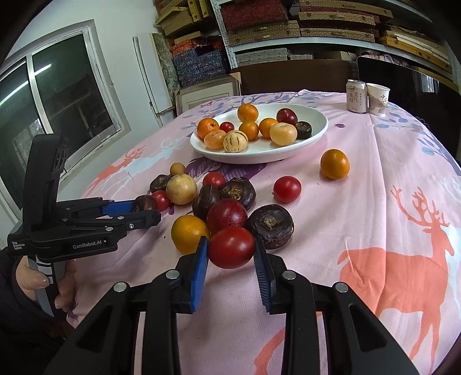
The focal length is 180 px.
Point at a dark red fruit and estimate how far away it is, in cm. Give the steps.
Pixel: (227, 216)
Endpoints: (206, 221), (245, 209)
Span in the image = sqrt((245 - 206)^2 + (221 - 209)^2) = 41 px
Physical span ≈ 3.6 cm
Depth = focal length * physical span / span in the image = 180 * 3.6 / 41 = 15.8 cm
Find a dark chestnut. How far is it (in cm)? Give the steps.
Pixel: (271, 226)
Endpoints: (256, 209), (288, 240)
Span in the image = sqrt((288 - 256)^2 + (240 - 209)^2) = 45 px
Physical span ≈ 3.9 cm
Depth = focal length * physical span / span in the image = 180 * 3.9 / 45 = 15.6 cm
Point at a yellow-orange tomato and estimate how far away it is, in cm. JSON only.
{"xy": [189, 234], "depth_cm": 14.6}
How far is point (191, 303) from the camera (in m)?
0.06
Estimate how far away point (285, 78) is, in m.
1.00
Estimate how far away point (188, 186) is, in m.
0.21
